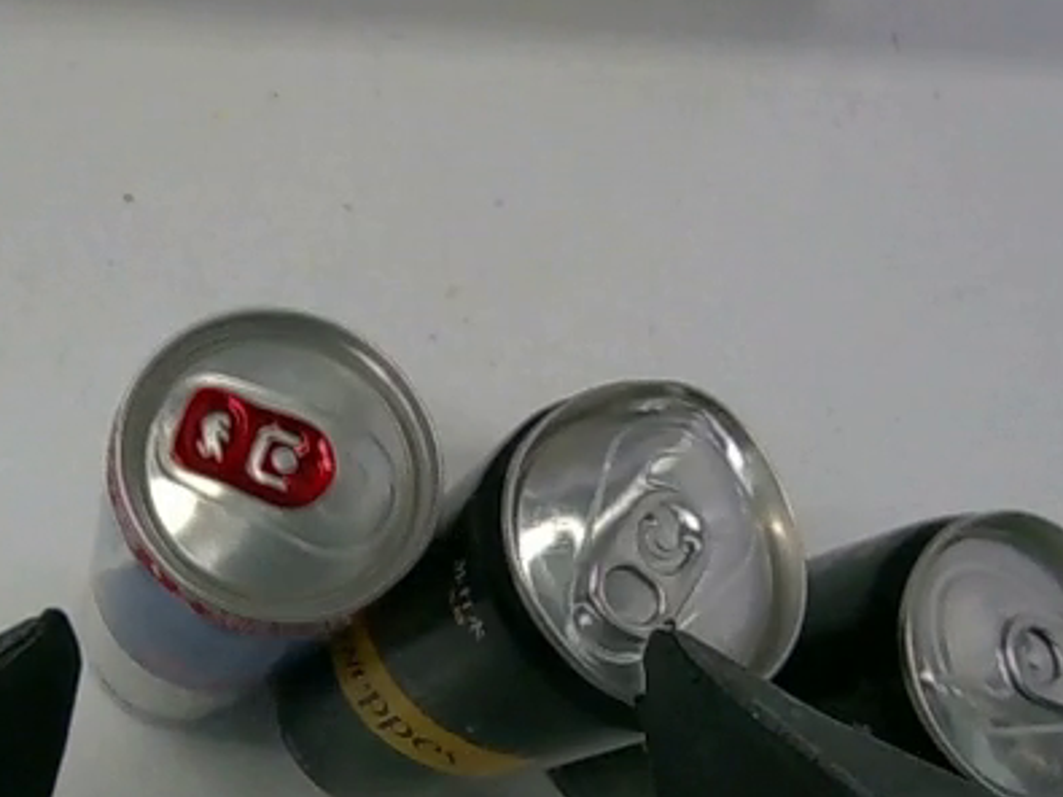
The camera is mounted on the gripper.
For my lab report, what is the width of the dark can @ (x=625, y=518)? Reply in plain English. Roughly 4.7 centimetres.
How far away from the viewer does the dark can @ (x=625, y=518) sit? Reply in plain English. I'd say 16.3 centimetres.
